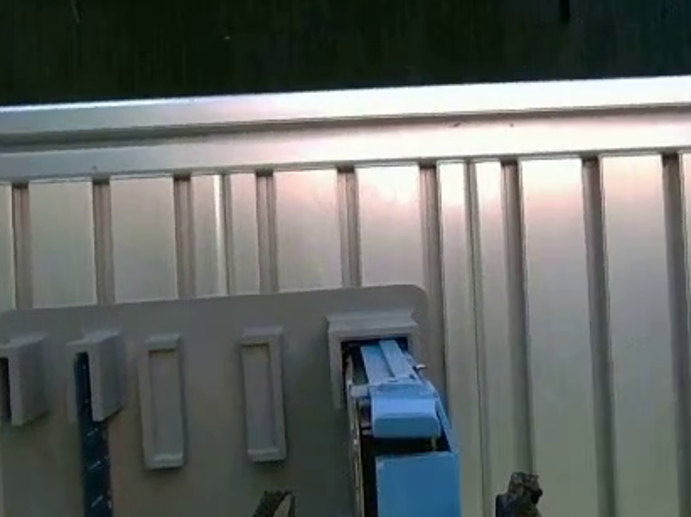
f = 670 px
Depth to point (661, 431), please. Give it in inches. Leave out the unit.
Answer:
12.8
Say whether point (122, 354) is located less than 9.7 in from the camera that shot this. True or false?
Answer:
False
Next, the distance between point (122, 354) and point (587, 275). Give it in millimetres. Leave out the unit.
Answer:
224
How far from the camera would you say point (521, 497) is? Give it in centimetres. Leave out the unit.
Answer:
13.7
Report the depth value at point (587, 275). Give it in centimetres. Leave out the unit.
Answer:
32.2
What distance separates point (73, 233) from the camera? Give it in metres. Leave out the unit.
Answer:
0.322
